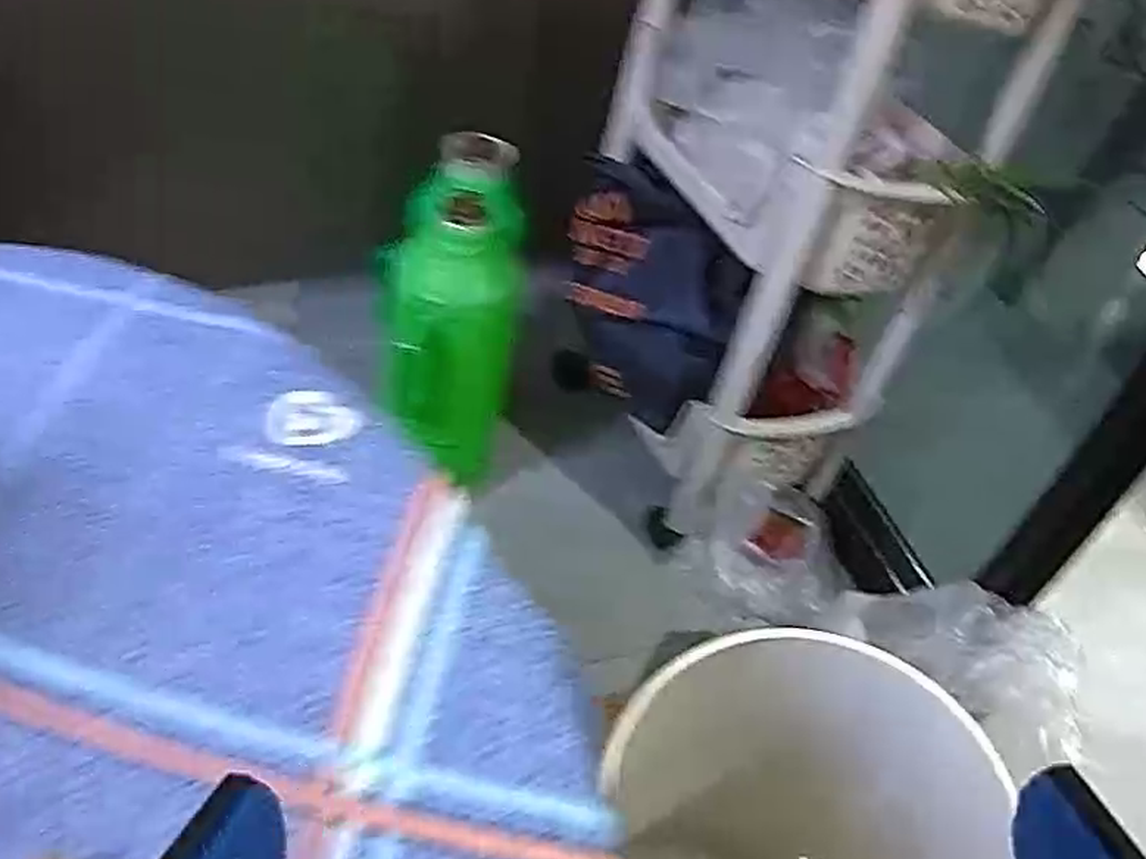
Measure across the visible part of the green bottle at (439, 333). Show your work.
Physical span ≈ 12.9 cm
Edge pixels: (387, 328), (513, 340)
Span in pixels = √((513 - 387)² + (340 - 328)²) = 127 px
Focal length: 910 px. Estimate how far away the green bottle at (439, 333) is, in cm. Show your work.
Distance from the camera = focal length · physical span / span in pixels = 910 · 12.9 / 127 = 92.4 cm
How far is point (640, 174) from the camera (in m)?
0.897
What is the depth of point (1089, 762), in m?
1.044
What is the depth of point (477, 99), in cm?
105.8
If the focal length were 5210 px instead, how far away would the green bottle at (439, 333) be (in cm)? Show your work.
Distance from the camera = focal length · physical span / span in pixels = 5210 · 12.9 / 127 = 529.2 cm
